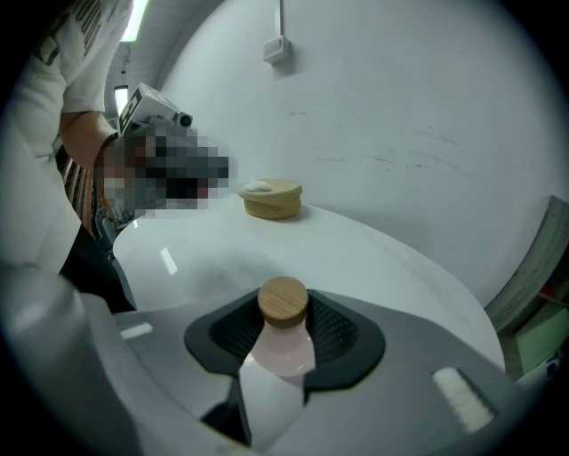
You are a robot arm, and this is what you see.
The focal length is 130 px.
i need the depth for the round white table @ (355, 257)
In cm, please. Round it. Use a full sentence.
From where the picture was taken, the round white table @ (355, 257) is about 25 centimeters away.
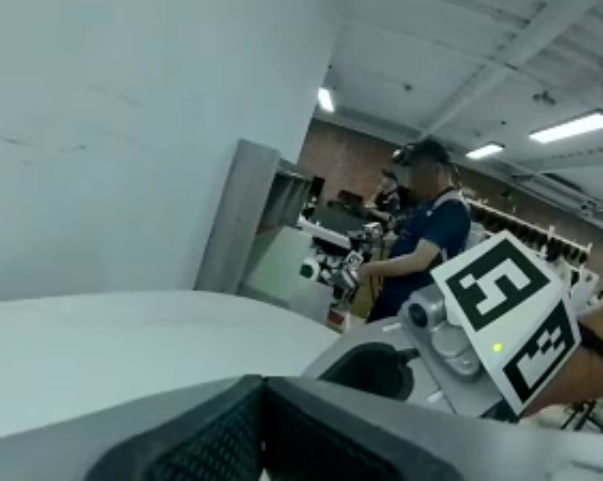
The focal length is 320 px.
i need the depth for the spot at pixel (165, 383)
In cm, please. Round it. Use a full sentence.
From where the picture was taken, the spot at pixel (165, 383) is about 31 centimeters away.
